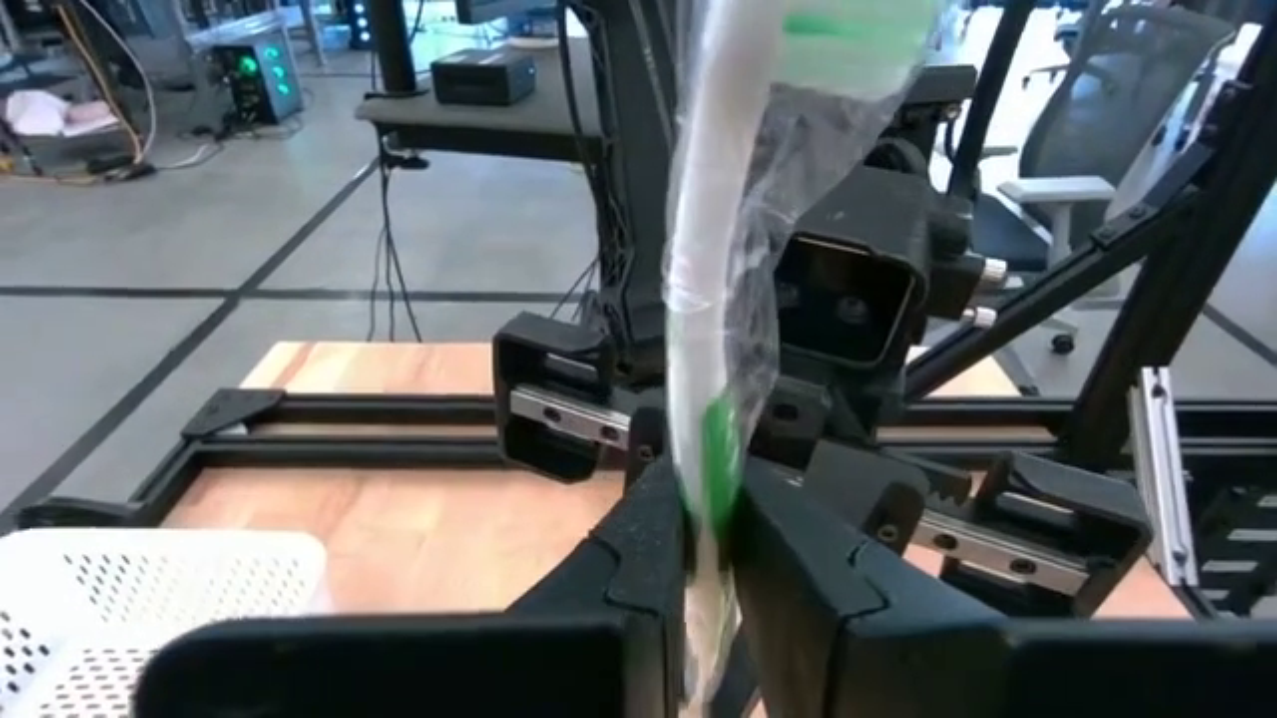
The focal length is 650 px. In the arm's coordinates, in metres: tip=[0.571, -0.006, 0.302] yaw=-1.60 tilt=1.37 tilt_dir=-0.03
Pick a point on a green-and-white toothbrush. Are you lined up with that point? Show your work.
Green-and-white toothbrush: at (703, 300)
Spot straight below the gripper: (703, 477)
Offset right in the picture: about -0.003 m
Offset up in the picture: about -0.007 m, after correcting for the viewing angle (in raw pixels, the point is above the landing spot)
Picture right, in the arm's axes = (cos(yaw), sin(yaw)) = (cos(-1.60), sin(-1.60)) = (-0.029, -1.000)
Picture up, in the arm's axes = (-sin(yaw), cos(yaw)) = (1.000, -0.029)
Move = offset right * picture right + offset up * picture up = -0.003 * (-0.029, -1.000) + (-0.007) * (1.000, -0.029) = (-0.007, 0.003) m
Target = tip + move = (0.571, -0.006) + (-0.007, 0.003) = (0.564, -0.003) m
Length of the move = sqrt((-0.007)^2 + 0.003^2) = 0.008 m
Lined up (within 0.02 m)? 0.008 < 0.02, so yes
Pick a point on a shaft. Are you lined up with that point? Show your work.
Shaft: at (703, 457)
Spot straight below the gripper: (703, 477)
Offset right in the picture: about -0.002 m
Offset up in the picture: about -0.012 m, after correcting for the viewing angle (in raw pixels, the point is above the landing spot)
Picture right, in the arm's axes = (cos(yaw), sin(yaw)) = (cos(-1.60), sin(-1.60)) = (-0.029, -1.000)
Picture up, in the arm's axes = (-sin(yaw), cos(yaw)) = (1.000, -0.029)
Move = offset right * picture right + offset up * picture up = -0.002 * (-0.029, -1.000) + (-0.012) * (1.000, -0.029) = (-0.012, 0.002) m
Target = tip + move = (0.571, -0.006) + (-0.012, 0.002) = (0.559, -0.004) m
Length of the move = sqrt((-0.012)^2 + 0.002^2) = 0.012 m
Lined up (within 0.02 m)? 0.012 < 0.02, so yes
